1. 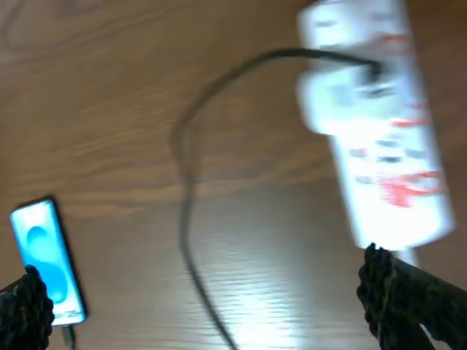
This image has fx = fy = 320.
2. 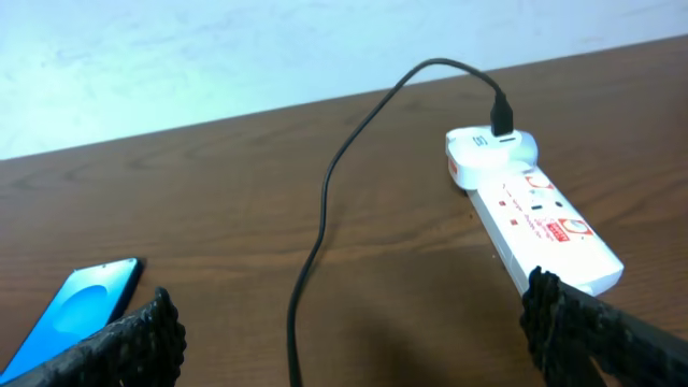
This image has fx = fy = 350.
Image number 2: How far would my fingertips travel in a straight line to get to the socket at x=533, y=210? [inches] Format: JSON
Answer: {"value_in": 9.0}
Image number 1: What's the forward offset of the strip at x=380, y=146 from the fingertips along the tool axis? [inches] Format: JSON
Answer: {"value_in": 6.4}
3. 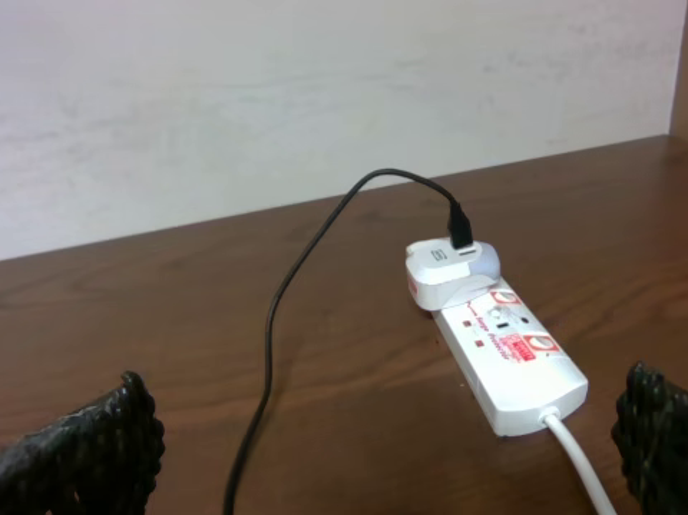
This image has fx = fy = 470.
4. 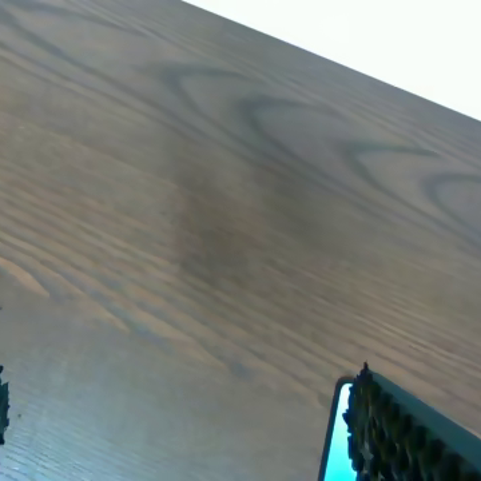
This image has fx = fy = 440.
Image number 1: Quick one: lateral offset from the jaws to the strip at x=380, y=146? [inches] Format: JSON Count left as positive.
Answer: {"left_in": -5.8}
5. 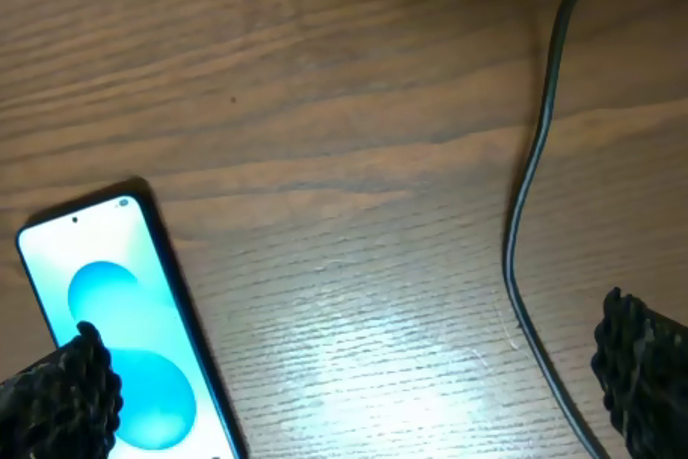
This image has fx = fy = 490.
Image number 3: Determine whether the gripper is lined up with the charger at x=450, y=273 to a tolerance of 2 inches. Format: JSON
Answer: {"value": false}
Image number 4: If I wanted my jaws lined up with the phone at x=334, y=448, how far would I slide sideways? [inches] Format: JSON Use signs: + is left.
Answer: {"left_in": -5.0}
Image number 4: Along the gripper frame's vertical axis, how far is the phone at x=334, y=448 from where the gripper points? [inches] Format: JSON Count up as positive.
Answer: {"up_in": -9.2}
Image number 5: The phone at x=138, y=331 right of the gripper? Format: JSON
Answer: {"value": false}
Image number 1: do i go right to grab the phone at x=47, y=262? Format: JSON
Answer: {"value": false}
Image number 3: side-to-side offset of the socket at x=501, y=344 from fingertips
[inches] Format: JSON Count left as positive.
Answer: {"left_in": -3.1}
